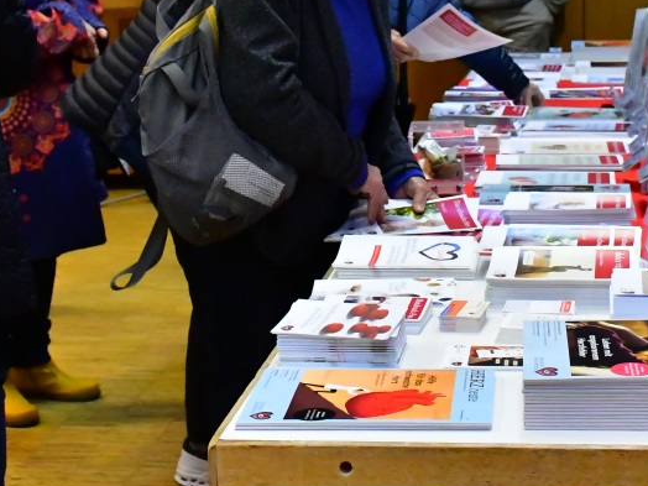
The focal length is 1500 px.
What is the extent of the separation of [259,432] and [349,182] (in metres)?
0.84

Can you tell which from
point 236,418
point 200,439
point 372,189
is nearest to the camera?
point 236,418

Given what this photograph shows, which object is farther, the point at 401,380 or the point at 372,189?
the point at 372,189

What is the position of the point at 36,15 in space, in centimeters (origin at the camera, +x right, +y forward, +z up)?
(-60, 318, 48)

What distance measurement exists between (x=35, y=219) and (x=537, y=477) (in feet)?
7.27

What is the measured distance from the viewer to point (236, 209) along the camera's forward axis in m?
2.37

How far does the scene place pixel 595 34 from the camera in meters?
7.15

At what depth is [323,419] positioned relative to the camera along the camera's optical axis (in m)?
1.69

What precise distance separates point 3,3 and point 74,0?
117 centimetres

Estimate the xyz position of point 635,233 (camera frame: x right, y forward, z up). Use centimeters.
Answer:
(51, 242, 2)

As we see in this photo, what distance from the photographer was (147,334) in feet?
16.0

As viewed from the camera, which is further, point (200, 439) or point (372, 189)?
point (200, 439)

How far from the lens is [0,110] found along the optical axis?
3463mm

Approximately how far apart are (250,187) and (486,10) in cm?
429

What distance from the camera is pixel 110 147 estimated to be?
3.00 meters

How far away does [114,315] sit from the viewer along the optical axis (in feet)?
16.8

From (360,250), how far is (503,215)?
352mm

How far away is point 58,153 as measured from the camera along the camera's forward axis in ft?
11.8

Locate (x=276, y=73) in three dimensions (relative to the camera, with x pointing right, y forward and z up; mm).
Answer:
(-73, 2311, 260)

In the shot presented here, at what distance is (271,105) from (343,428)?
0.77 m

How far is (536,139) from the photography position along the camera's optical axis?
3.36 m

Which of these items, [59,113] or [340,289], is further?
[59,113]

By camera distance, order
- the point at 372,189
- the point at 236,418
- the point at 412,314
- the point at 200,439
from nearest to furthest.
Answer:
the point at 236,418 → the point at 412,314 → the point at 372,189 → the point at 200,439
